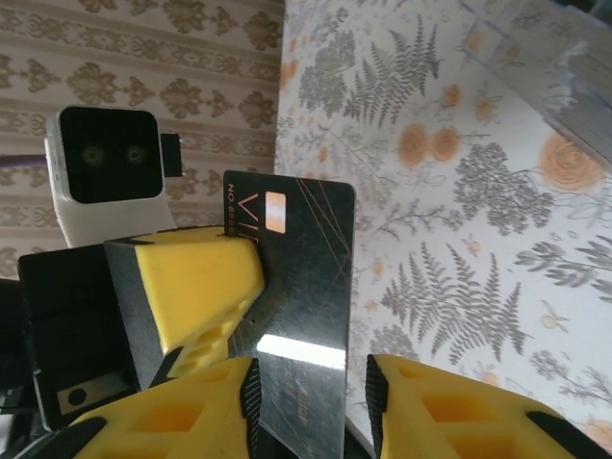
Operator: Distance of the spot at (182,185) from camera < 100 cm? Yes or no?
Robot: Yes
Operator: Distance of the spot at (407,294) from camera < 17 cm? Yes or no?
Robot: No
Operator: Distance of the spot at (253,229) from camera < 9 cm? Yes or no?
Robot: No
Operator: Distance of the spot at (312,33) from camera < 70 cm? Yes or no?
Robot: Yes
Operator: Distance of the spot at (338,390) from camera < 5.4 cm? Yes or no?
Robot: No
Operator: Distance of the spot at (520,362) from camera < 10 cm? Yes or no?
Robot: No
